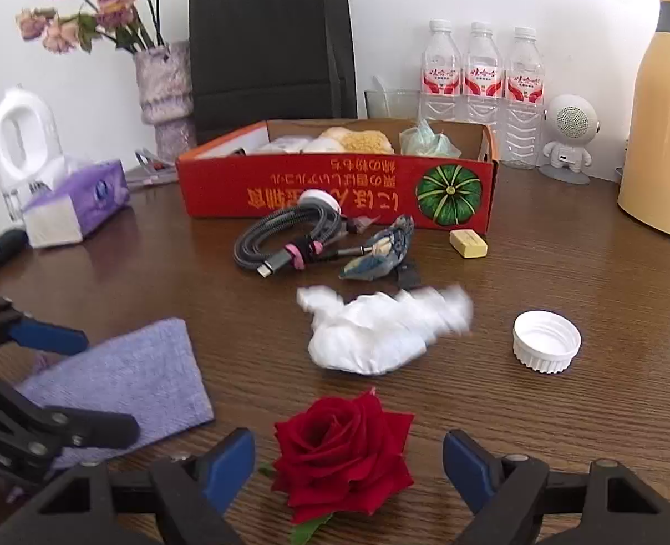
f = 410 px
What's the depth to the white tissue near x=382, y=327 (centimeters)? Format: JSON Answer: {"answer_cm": 21.5}
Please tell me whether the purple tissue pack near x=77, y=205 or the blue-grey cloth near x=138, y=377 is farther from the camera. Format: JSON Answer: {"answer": "purple tissue pack"}
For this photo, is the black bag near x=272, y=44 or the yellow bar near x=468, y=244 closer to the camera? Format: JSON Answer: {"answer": "yellow bar"}
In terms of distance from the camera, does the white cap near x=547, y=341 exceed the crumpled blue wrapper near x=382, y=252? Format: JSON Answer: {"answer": false}
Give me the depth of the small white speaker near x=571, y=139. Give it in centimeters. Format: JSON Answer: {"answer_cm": 51.0}
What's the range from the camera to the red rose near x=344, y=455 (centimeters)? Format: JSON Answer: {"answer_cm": 12.0}
